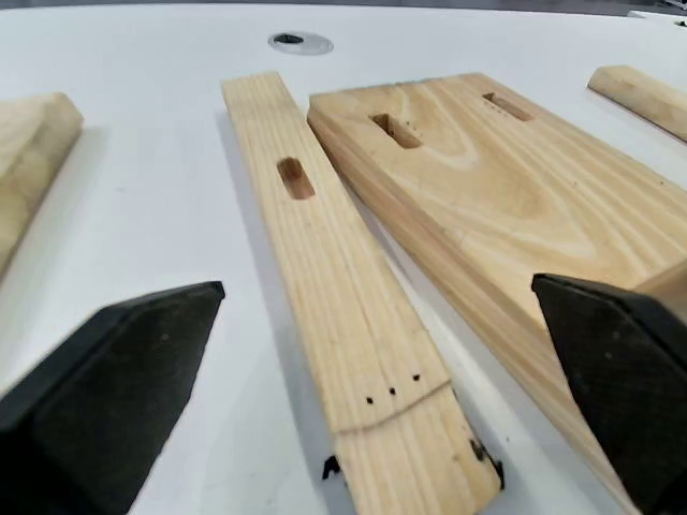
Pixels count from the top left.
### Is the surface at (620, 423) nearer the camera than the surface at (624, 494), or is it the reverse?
surface at (620, 423)

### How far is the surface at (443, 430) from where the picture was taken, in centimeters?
8.5

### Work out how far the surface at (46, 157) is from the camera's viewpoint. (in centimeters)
15.8

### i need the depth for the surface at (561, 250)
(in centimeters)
13.0

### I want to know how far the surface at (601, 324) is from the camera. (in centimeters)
7.0

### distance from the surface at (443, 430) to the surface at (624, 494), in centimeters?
6.1

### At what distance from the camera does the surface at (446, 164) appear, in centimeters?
16.2

